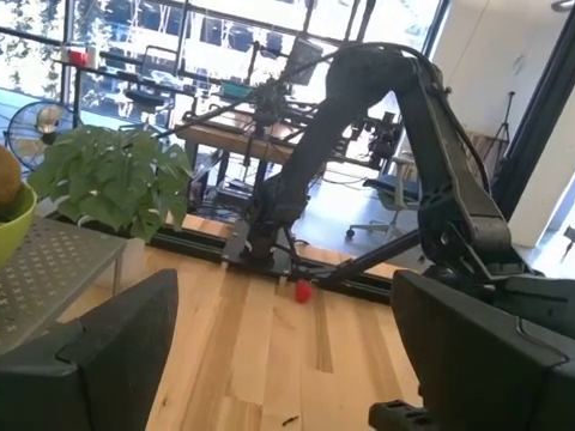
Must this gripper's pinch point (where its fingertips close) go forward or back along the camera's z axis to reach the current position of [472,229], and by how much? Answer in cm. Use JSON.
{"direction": "forward", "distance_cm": 24.8}

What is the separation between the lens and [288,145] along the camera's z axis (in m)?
1.913

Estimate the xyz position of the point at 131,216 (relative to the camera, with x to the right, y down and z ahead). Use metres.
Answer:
(-0.190, 0.001, 0.455)

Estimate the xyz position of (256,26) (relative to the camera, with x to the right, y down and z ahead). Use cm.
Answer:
(-30.1, -182.2, 373.4)

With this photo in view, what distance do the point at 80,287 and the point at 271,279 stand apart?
15.83 inches

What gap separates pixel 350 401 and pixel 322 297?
0.743 feet

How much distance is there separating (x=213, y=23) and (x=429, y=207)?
392.8cm

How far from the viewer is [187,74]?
3865 mm

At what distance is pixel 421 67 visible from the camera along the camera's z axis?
43.3 centimetres

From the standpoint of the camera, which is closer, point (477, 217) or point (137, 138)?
point (477, 217)

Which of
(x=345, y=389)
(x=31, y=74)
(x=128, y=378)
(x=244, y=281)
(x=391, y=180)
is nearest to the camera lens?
(x=128, y=378)

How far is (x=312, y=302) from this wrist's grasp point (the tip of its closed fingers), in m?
0.563

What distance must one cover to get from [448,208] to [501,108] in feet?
14.143

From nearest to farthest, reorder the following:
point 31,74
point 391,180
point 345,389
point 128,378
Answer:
point 128,378 → point 345,389 → point 391,180 → point 31,74

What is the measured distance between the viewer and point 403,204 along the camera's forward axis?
10.079 ft

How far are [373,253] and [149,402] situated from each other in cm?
64.4

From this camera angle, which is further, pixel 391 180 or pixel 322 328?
pixel 391 180

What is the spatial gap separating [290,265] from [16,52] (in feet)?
15.497

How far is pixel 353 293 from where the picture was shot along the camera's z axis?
0.711m

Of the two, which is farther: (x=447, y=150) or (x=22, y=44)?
(x=22, y=44)

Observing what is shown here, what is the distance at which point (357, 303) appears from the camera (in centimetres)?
69.3

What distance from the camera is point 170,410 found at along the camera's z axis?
385 millimetres

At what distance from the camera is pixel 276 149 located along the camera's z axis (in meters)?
1.830

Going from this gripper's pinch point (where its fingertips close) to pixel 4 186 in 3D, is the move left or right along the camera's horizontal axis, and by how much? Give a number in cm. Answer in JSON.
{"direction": "left", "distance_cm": 21.8}

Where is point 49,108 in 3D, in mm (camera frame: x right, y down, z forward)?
(-1943, -877, 3008)

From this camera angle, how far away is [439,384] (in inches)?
3.43

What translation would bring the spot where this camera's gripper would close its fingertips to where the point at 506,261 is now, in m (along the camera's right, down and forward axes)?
(0.202, 0.023, 0.267)
